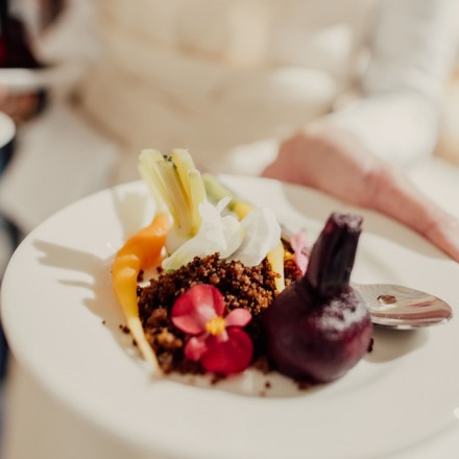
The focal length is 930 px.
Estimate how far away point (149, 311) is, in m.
0.450
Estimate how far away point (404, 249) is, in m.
0.510
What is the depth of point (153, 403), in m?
0.391
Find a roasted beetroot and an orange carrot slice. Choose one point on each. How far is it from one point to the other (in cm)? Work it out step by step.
Roasted beetroot: pixel (320, 311), depth ≈ 43.0 cm
Orange carrot slice: pixel (128, 274), depth ≈ 46.3 cm
Offset across the image ≈ 9.5 cm
Depth offset = 46.3 − 43.0 = 3.3 cm
Straight-line distance = √(offset across the image² + depth offset²) = √(9.5² + 3.3²) = 10.1 cm
